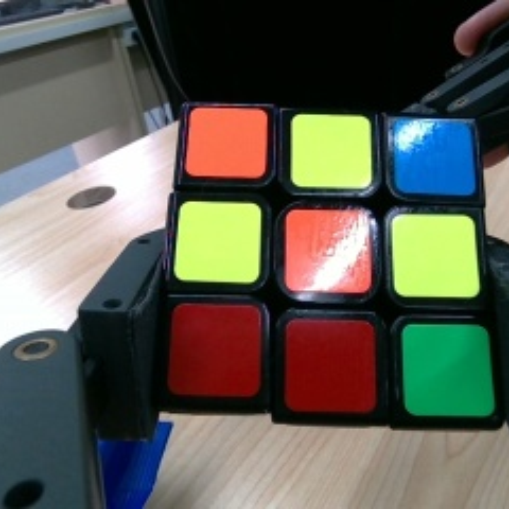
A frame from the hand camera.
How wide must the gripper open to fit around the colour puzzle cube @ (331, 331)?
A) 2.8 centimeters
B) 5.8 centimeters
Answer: B)
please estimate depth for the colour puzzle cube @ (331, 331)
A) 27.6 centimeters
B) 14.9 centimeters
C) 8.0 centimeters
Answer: C)
